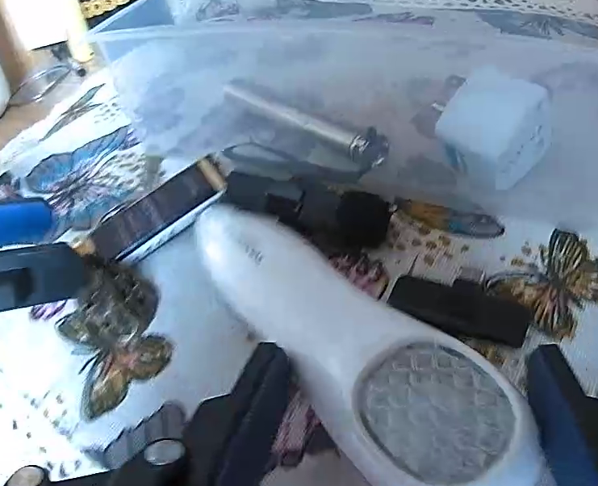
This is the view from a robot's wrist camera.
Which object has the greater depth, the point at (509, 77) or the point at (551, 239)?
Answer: point at (551, 239)
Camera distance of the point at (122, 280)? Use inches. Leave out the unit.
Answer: 7.3
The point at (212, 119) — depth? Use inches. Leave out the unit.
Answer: 8.2
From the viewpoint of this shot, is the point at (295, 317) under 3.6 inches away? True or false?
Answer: False
